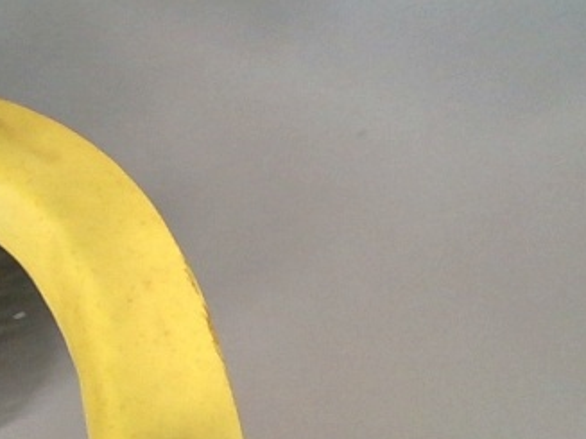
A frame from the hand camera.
Does the camera see the banana at (106, 346) from a shorter distance than point (336, 337)?
Options: Yes | No
Yes
Work out how far point (540, 221) is from the camera's viewpoint.
Options: 313 centimetres | 41 centimetres | 81 centimetres | 159 centimetres
41 centimetres
What's the range from the camera to point (205, 230)?
Options: 39 centimetres | 76 centimetres | 148 centimetres | 289 centimetres
39 centimetres
Distance from point (275, 316) to the banana at (106, 346)?
Options: 27 centimetres | 55 centimetres
27 centimetres
Has point (275, 316) got more than 88 centimetres of space between it and the camera?
Options: No | Yes
No
So how far is point (411, 167) from point (262, 58)?
Options: 18 centimetres | 33 centimetres | 10 centimetres | 61 centimetres
10 centimetres
